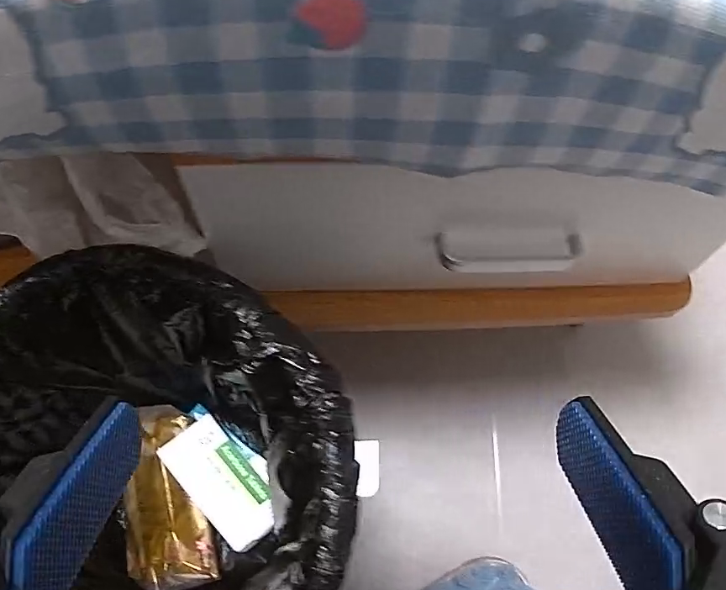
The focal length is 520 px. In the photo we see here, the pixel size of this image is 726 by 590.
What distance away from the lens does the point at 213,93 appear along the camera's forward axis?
163 mm

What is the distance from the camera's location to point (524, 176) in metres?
0.277

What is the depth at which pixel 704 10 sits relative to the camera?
4.98 inches

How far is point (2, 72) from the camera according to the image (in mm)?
139

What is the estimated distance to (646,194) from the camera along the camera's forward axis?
0.293 meters

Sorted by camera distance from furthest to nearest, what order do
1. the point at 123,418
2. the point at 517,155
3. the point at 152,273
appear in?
the point at 152,273 > the point at 517,155 > the point at 123,418

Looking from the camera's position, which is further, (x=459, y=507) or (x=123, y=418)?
(x=459, y=507)

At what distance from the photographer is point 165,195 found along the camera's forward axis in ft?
1.010

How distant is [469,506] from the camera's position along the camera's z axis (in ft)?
1.616

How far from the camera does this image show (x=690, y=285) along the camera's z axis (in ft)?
1.371

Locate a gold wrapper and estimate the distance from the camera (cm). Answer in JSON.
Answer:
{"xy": [165, 511], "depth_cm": 42.1}

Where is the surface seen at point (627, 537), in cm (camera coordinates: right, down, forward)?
(4.7, 4.4, 7.7)

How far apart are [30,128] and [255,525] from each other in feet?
1.150

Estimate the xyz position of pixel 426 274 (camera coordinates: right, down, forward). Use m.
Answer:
(0.046, -0.015, 0.374)

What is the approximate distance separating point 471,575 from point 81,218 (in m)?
0.458

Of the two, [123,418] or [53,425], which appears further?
[53,425]

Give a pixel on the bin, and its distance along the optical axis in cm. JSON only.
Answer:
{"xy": [4, 319], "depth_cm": 28.2}

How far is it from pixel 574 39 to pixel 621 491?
0.442 feet

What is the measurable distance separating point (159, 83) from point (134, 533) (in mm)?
411
